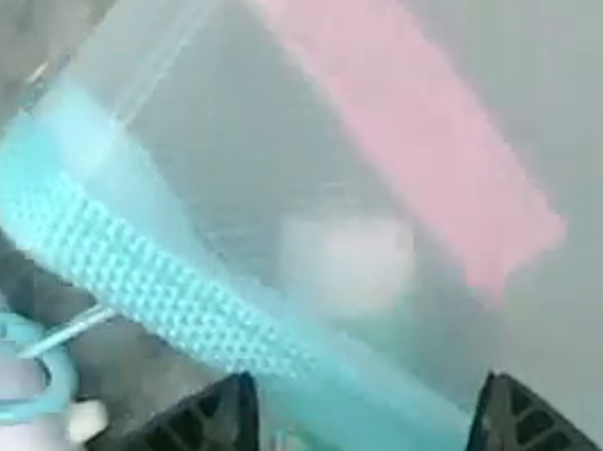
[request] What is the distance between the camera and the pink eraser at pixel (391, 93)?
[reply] 5.9 inches
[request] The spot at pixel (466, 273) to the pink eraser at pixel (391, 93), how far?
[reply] 1.2 inches
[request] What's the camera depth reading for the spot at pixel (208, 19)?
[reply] 5.8 inches
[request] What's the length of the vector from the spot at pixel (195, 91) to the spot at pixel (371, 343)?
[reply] 1.8 inches
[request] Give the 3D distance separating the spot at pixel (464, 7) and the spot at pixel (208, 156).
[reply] 1.7 inches
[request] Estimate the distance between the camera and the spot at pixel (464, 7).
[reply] 5.9 inches
